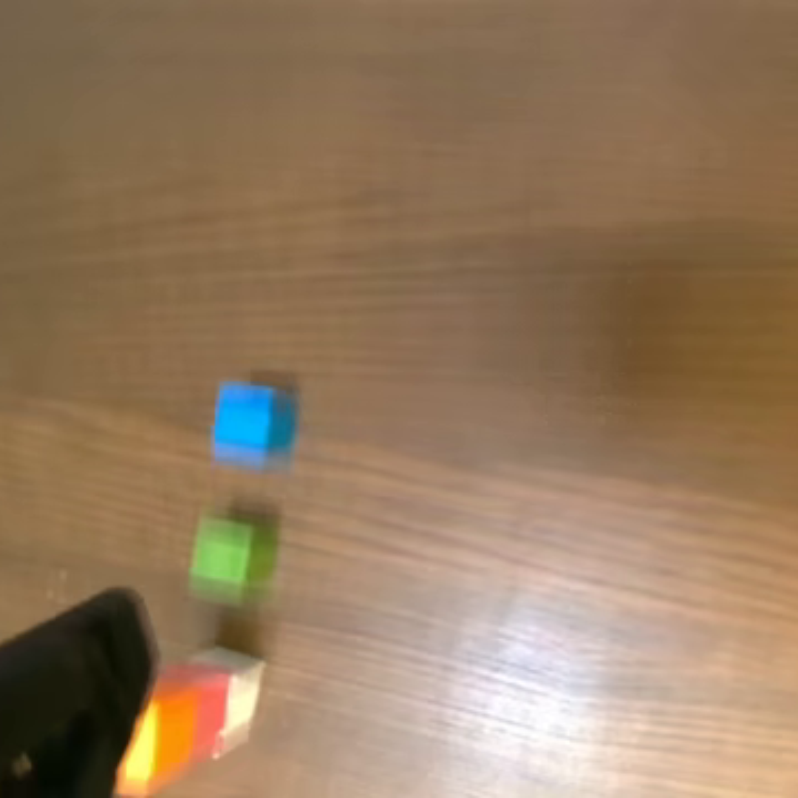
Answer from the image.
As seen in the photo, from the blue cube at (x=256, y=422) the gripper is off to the right.
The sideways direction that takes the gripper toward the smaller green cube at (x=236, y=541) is left.
